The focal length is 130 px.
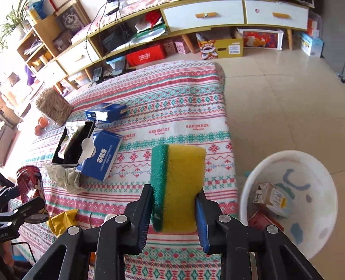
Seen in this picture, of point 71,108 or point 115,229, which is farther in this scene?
point 71,108

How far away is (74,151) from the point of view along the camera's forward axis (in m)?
0.282

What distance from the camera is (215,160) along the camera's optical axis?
227mm

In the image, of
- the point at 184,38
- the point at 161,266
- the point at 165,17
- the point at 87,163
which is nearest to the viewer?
the point at 161,266

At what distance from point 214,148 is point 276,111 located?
521 mm

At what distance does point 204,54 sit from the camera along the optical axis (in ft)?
2.667

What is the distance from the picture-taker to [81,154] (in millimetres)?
277

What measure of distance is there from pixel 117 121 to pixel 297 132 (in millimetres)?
654

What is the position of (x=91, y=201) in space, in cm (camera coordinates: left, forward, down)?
(15.3, 24.2, 10.9)

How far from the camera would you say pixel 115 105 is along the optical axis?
32.1cm

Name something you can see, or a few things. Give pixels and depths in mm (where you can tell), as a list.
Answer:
- small carton [270, 197]: 246 mm
- white bin [254, 179]: 199 mm
- sponge [179, 185]: 91 mm
- held red can [31, 189]

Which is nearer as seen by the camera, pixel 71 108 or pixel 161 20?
pixel 71 108

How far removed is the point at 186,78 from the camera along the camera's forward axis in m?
0.340

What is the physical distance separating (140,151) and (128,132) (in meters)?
0.058

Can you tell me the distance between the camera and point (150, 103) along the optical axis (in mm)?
327

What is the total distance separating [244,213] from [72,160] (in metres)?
0.329

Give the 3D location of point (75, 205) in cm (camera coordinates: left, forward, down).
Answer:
(19.8, 24.6, 12.6)

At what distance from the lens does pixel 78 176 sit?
0.249 meters
